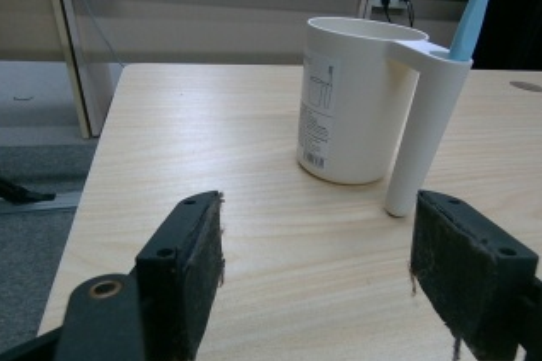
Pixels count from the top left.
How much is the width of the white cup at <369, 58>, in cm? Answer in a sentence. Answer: The white cup at <369, 58> is roughly 9.0 cm across.
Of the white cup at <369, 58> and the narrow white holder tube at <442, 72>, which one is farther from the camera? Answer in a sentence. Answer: Looking at the narrow white holder tube at <442, 72> and the white cup at <369, 58>, the one further back is the white cup.
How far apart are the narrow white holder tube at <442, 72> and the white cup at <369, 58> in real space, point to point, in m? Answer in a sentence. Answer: The narrow white holder tube at <442, 72> and the white cup at <369, 58> are 0.044 m apart.
